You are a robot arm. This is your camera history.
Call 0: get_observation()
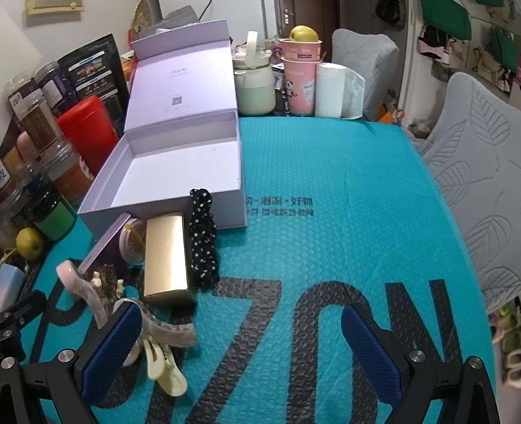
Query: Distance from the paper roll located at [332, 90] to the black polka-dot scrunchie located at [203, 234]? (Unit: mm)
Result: Roughly 406 mm
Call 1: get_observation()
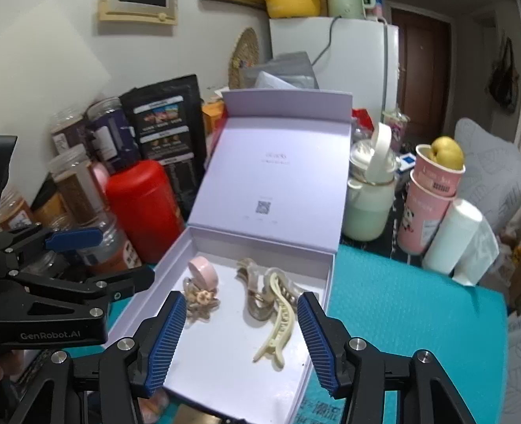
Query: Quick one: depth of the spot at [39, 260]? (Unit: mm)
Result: Roughly 247 mm
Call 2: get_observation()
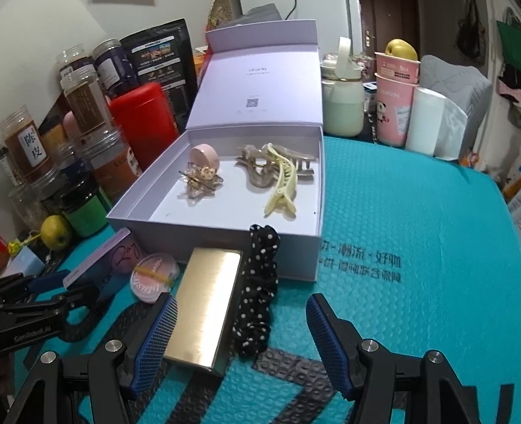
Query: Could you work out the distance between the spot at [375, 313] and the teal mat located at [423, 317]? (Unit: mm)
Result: Roughly 51 mm
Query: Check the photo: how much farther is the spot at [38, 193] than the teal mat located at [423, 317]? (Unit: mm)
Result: Roughly 95 mm
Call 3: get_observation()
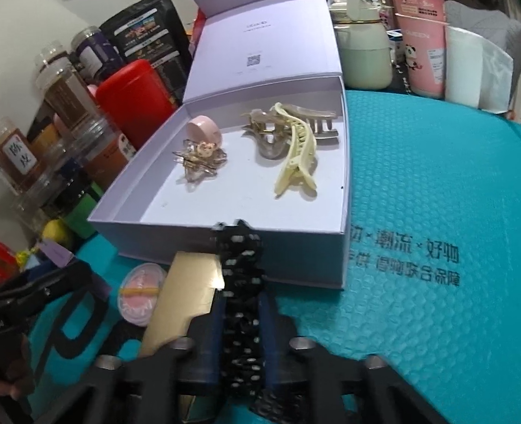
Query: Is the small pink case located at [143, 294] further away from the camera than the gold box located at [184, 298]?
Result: Yes
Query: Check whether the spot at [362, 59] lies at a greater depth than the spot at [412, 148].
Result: Yes
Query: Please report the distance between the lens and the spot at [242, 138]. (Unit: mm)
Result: Roughly 304 mm
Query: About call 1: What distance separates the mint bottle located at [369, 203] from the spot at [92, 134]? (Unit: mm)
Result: Roughly 453 mm
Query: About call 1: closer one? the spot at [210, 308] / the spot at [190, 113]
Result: The spot at [210, 308]
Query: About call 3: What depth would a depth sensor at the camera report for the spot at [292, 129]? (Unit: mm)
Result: Roughly 237 mm
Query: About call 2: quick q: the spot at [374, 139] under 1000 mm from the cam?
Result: Yes
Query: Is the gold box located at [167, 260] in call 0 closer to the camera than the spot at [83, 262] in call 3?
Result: No
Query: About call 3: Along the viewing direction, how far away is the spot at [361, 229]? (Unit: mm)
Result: Roughly 172 mm
